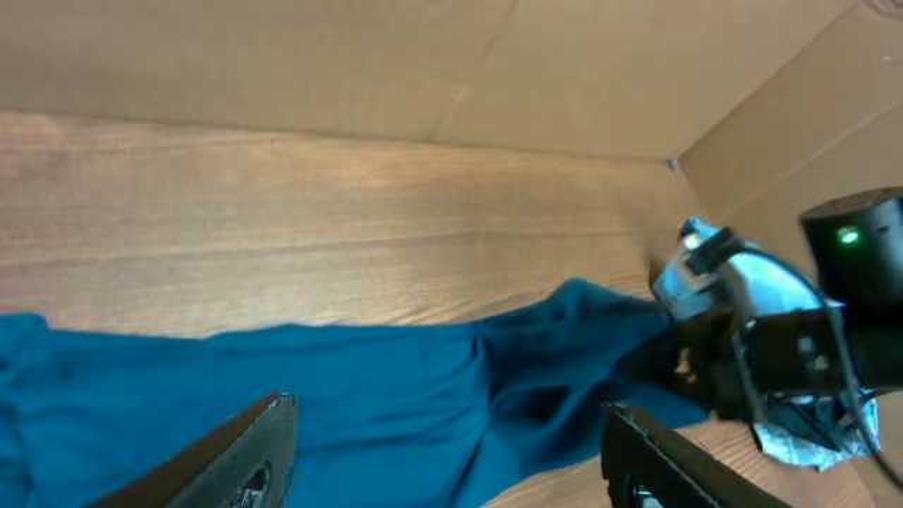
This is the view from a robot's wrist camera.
Prompt: The fabric at (449, 408) within 300 mm of the fingers' ends? (Y/N)
Response: N

